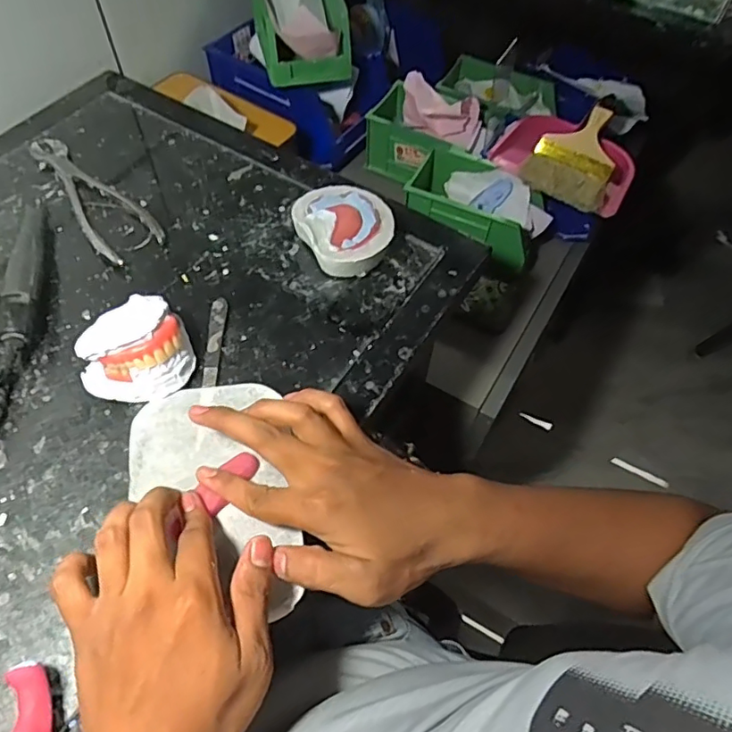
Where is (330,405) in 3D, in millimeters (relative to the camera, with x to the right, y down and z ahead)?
(-24, 27, 384)

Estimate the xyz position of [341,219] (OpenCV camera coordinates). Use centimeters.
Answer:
(-2.1, -12.7, 48.8)

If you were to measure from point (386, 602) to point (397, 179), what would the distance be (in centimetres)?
62.2

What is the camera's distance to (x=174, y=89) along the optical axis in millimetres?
736

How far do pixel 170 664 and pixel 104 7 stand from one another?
27.87 inches

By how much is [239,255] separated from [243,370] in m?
0.12

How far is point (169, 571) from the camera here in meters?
0.30

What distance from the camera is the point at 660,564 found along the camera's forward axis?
1.308ft

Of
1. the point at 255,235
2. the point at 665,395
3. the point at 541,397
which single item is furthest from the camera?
the point at 665,395

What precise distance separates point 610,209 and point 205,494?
538mm

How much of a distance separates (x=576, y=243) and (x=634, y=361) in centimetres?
83.8

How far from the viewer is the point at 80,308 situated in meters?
0.47

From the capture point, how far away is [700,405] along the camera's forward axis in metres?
1.38

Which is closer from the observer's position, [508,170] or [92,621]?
[92,621]

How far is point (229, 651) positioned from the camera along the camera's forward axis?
0.948 feet

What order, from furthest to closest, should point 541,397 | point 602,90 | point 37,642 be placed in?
point 541,397 > point 602,90 > point 37,642

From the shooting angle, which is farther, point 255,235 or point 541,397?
point 541,397

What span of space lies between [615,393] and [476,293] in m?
0.68

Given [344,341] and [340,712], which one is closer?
[340,712]

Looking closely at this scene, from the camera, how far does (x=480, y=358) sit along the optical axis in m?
0.65

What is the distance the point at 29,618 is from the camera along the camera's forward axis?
0.34 metres

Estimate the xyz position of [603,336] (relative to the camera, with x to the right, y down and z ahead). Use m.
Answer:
(0.623, -0.078, 1.474)

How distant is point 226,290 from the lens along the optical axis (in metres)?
0.48
